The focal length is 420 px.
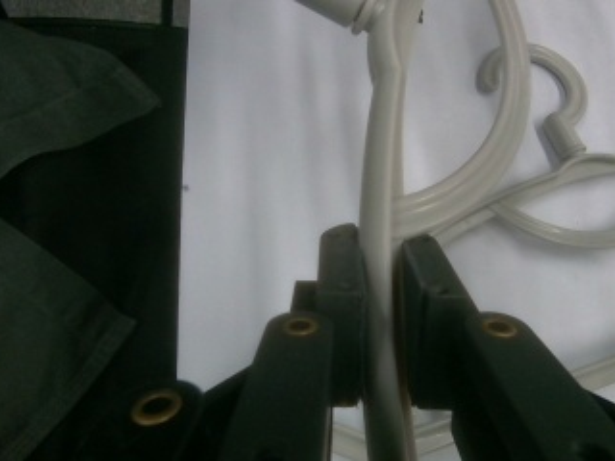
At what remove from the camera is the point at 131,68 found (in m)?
0.33

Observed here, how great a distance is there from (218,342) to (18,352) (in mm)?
124

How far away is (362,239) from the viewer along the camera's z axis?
92mm

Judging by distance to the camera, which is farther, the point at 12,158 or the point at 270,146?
the point at 12,158

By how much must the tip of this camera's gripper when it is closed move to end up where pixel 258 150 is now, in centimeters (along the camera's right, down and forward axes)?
(-4.1, -4.8, 10.6)

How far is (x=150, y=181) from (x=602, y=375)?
27.9 cm

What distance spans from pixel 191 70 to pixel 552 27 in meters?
0.23

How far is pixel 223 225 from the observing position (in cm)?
20.4

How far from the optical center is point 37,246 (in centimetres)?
24.8

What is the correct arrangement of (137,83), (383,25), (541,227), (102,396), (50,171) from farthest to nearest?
(137,83), (50,171), (102,396), (541,227), (383,25)

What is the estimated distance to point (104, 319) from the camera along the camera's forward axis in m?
0.25

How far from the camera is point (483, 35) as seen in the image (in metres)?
0.25

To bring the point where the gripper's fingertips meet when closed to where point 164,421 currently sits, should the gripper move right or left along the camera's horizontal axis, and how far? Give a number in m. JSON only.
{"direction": "left", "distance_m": 0.034}

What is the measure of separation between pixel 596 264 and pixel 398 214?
176mm

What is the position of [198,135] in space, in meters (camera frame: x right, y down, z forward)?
(-0.055, -0.049, 0.218)

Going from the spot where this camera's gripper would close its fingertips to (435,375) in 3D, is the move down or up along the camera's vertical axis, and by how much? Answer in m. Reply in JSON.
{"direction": "down", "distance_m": 0.019}

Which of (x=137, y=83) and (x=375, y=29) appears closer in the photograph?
(x=375, y=29)

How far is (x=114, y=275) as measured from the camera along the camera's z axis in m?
0.26

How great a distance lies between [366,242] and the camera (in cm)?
9.2

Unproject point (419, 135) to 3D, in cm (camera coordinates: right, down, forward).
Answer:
(6.2, -5.2, 22.6)

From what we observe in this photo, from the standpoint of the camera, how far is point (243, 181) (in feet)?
0.69

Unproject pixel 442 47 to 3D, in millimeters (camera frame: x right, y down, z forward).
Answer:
(82, -111, 247)

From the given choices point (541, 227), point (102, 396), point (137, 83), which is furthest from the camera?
point (137, 83)

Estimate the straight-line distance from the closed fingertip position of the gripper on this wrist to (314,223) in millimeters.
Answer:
97

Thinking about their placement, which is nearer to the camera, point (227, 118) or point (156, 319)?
point (227, 118)

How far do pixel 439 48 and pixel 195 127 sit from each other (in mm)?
150

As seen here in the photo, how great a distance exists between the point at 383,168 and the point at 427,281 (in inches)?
1.06
